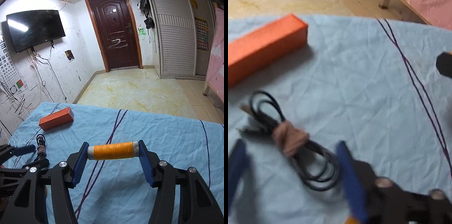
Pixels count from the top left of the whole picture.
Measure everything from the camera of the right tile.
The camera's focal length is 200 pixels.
(1) I need the depth offset of the orange box seen at column 255, row 51 relative to the spot at column 318, row 202, please. No need to be exact.
Solution: 20 millimeters, approximately.
(2) The spot at column 376, row 28 is how far from the camera? No need to be exact.
Solution: 214 millimeters or so.
(3) Which of the spot at column 380, row 127 and the spot at column 312, row 5 is at the front, depth-wise?
Solution: That would be the spot at column 380, row 127.
